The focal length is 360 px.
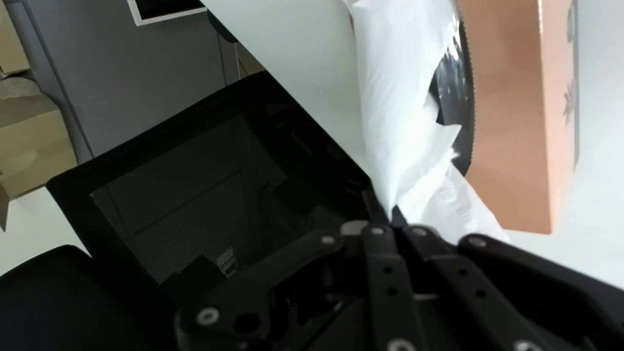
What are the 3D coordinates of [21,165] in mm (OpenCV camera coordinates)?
(-854, -35, 1045)

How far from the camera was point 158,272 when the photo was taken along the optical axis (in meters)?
0.545

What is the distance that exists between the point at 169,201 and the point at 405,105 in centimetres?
53.6

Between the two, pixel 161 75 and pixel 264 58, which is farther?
pixel 161 75

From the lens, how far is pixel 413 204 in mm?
150

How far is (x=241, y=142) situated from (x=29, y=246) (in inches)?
37.94

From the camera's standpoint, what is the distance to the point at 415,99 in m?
0.151

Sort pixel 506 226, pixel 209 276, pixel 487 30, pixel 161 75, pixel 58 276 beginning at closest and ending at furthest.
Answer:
pixel 487 30, pixel 506 226, pixel 58 276, pixel 209 276, pixel 161 75

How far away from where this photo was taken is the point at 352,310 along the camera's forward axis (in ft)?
0.299

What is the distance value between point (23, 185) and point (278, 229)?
93.0cm

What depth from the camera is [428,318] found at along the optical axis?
89 mm

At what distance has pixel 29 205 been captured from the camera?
1119mm

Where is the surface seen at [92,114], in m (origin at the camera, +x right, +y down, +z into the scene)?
(-0.731, -0.207, 1.184)

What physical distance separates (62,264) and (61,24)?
89.5 cm

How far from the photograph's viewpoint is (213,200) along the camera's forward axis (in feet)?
2.039

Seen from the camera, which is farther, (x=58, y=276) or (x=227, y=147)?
(x=227, y=147)

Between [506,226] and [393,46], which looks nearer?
[393,46]

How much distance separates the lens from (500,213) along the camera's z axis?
251mm

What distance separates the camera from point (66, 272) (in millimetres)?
443

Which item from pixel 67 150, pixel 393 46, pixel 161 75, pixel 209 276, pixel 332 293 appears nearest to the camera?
pixel 332 293

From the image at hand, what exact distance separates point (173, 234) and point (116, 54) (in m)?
0.881

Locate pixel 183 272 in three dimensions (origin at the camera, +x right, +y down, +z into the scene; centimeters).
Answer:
(-20.4, 14.8, 55.9)

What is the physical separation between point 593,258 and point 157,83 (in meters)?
1.377
